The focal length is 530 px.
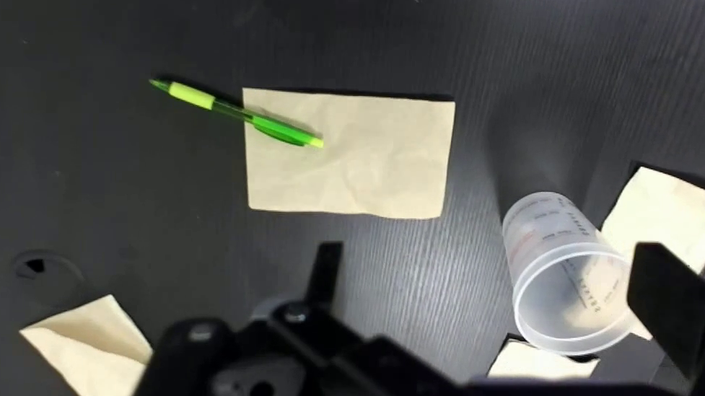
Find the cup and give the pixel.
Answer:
(566, 271)

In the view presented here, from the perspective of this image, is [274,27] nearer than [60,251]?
Yes

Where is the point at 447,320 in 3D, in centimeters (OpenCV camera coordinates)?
(9.2, 12.0, 51.0)

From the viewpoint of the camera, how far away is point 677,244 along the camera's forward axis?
452mm

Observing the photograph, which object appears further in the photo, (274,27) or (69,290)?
(69,290)

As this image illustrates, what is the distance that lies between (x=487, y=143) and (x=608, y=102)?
9.7 centimetres

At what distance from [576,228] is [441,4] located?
188 mm

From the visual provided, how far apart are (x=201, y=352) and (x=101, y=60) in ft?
1.223

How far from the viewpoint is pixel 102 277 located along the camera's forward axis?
51.1 cm

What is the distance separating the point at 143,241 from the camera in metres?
0.488

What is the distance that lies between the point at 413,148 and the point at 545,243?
12.9 cm

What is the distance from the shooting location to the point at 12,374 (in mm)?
578

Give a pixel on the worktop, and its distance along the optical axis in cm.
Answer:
(641, 71), 38.8 cm

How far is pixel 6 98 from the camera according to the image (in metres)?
0.430

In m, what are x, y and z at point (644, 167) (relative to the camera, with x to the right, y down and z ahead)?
(0.241, -0.025, 0.423)

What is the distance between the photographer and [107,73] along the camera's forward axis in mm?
417

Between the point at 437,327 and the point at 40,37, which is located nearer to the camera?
the point at 40,37

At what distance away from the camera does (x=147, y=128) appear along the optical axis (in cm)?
43.6

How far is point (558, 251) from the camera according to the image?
0.346 metres
